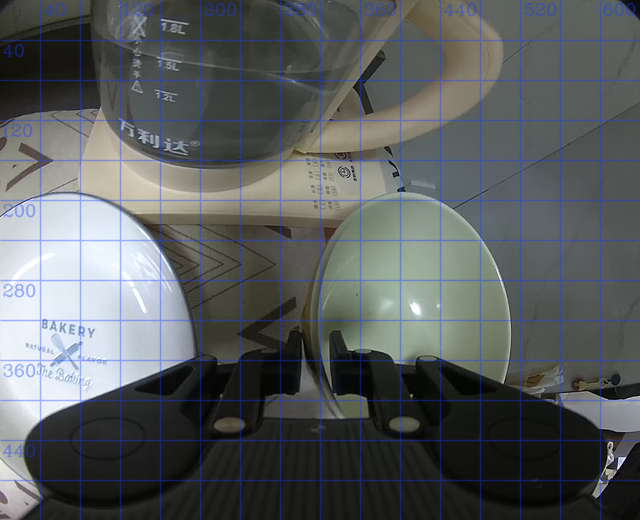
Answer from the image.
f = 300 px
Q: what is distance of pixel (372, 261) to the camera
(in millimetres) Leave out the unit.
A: 201
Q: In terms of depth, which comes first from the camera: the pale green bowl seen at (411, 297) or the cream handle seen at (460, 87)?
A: cream handle
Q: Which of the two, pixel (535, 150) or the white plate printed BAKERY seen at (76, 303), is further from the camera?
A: pixel (535, 150)
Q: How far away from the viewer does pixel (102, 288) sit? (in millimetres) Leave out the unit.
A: 144
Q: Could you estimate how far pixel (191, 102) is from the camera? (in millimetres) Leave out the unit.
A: 97
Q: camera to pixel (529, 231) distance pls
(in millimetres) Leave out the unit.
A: 628
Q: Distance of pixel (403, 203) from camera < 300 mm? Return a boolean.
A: true
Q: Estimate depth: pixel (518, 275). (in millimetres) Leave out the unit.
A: 664
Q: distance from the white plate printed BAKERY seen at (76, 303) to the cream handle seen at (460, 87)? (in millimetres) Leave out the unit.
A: 248
